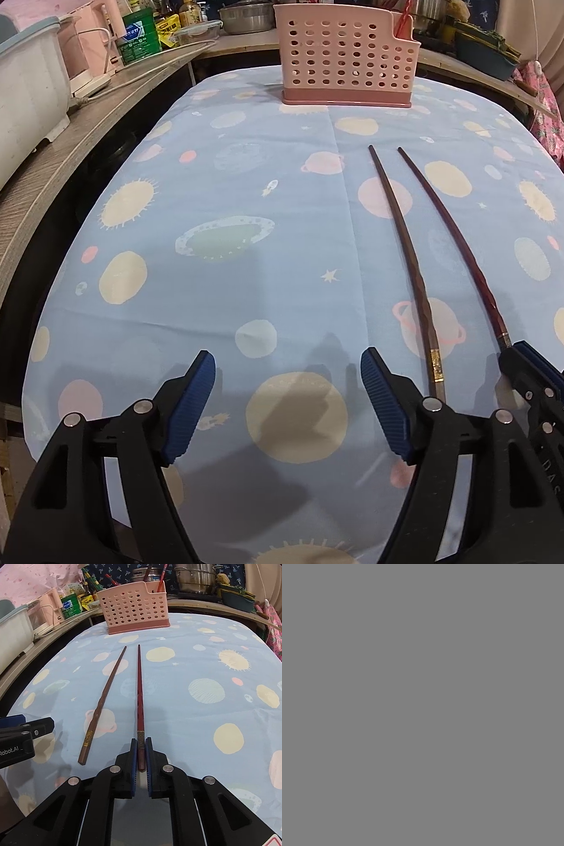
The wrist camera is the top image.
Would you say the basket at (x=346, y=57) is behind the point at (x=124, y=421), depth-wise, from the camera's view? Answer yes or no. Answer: Yes.
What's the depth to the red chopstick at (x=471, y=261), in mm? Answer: 164 millimeters.
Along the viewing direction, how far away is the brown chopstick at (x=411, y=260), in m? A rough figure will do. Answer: 0.17 meters.
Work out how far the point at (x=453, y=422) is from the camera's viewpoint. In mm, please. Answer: 62 millimeters.
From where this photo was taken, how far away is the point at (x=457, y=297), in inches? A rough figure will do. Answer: 6 inches.
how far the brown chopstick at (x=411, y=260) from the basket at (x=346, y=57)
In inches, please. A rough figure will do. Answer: 11 inches.
